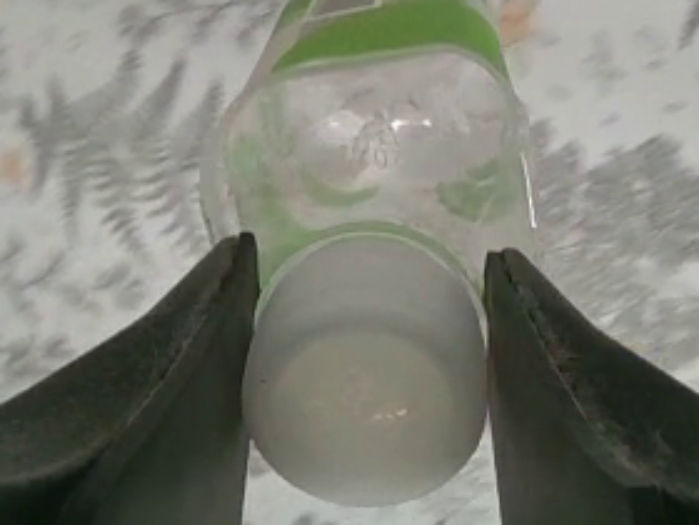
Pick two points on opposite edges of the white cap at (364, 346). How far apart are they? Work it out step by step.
Real size: about 3.6 cm
Opposite edges: (364, 233), (364, 503)
Apparent size = 503 - 233 = 270 px
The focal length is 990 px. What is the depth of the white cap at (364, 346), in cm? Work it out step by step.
Depth = focal length * real size / apparent size = 990 * 3.6 / 270 = 13.2 cm
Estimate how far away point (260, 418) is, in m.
0.13
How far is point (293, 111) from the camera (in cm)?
16.6
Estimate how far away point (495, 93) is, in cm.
17.2
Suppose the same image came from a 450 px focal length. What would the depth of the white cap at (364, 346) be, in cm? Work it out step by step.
Depth = focal length * real size / apparent size = 450 * 3.6 / 270 = 6.0 cm
